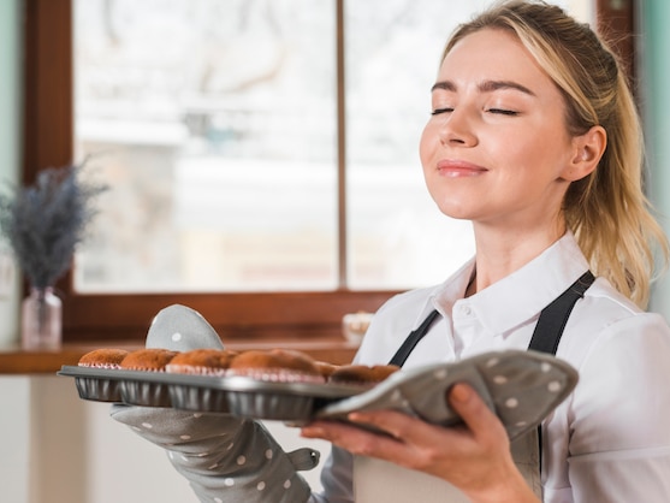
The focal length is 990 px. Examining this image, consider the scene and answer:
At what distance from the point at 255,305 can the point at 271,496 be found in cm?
131

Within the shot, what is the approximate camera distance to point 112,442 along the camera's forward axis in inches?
83.2

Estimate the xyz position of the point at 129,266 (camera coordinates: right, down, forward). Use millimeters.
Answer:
(-490, 36, 2372)

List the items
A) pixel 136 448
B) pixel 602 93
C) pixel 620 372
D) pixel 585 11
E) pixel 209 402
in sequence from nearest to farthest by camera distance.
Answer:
pixel 209 402 < pixel 620 372 < pixel 602 93 < pixel 136 448 < pixel 585 11

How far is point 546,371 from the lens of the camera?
77 cm

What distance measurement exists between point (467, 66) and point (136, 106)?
137cm

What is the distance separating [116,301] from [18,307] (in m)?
0.22

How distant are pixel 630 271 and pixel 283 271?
1.20 meters

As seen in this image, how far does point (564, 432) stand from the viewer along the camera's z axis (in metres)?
1.04

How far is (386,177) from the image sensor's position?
2.48 meters

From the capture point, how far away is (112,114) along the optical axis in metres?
2.38

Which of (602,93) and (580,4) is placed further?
(580,4)

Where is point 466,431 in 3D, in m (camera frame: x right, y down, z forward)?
(0.11, 0.15, 0.81)

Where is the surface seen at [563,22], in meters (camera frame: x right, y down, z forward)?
(0.28, -0.28, 1.23)

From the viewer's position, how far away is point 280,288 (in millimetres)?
2440

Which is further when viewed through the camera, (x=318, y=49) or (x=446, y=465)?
(x=318, y=49)

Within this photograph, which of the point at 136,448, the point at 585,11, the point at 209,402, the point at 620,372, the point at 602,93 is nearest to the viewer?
the point at 209,402

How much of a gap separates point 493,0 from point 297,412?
82 cm

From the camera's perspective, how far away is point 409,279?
2.49 metres

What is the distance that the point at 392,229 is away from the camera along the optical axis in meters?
2.48

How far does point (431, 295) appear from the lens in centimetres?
131

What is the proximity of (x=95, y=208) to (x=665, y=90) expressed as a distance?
55.7 inches

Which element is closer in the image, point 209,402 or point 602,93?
point 209,402
